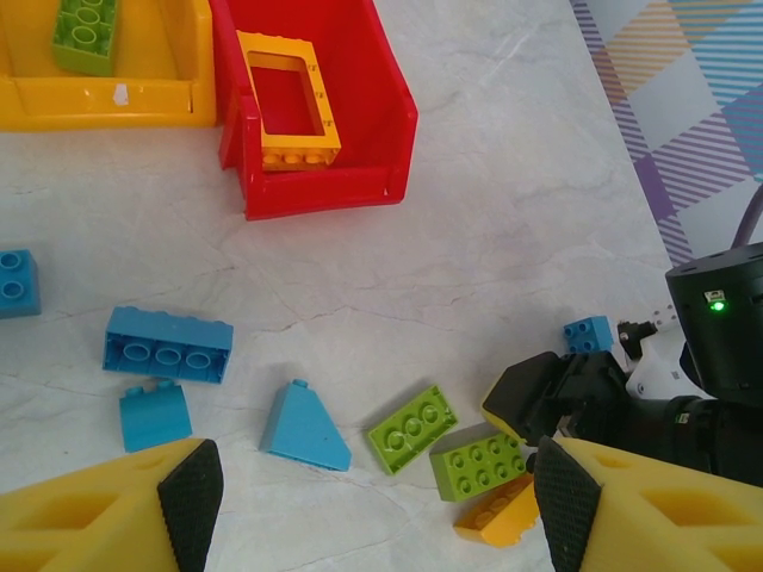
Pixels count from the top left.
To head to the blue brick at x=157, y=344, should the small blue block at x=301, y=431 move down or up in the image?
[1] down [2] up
2
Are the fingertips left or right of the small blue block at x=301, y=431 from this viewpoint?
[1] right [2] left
1
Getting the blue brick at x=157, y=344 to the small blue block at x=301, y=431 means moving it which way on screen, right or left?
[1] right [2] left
1
